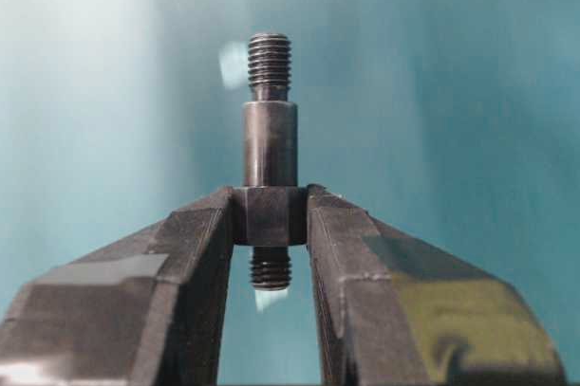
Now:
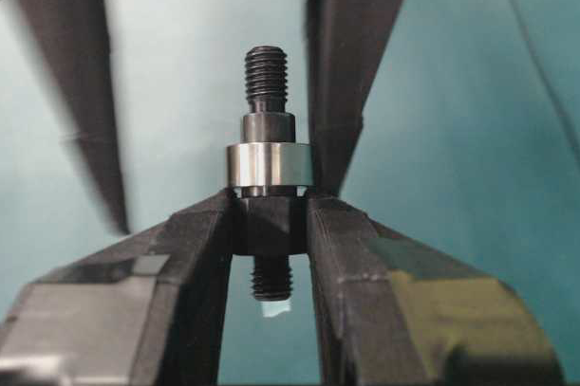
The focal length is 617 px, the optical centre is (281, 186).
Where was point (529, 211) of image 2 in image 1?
out of view
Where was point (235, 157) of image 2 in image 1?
moved
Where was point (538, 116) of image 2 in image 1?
out of view
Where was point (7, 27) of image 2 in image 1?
out of view
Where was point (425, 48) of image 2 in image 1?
out of view
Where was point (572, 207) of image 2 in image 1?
out of view
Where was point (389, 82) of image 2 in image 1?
out of view
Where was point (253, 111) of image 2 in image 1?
moved
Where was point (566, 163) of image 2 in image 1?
out of view
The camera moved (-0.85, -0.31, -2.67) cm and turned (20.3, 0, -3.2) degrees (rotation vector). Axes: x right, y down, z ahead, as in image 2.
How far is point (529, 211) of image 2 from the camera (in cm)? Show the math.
In image 1: out of view, so can't triangulate
Depth by eye ≈ 27.6 cm
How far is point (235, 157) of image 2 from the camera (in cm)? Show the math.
In image 1: it moved, so can't triangulate
Depth by eye ≈ 15.6 cm
